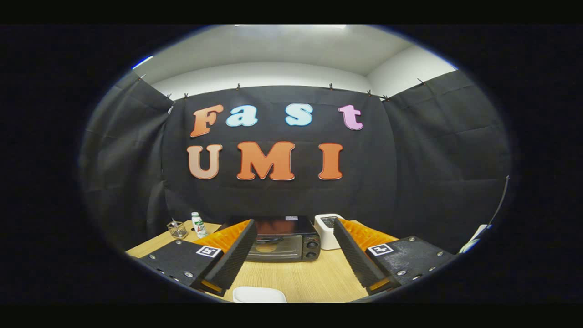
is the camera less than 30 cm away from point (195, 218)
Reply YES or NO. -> NO
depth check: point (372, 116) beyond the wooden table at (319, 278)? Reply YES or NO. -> YES
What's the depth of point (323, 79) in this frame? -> 55.3 in
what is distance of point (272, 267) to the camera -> 17.5 in
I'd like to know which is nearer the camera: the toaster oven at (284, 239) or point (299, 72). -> the toaster oven at (284, 239)
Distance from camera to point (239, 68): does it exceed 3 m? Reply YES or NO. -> NO
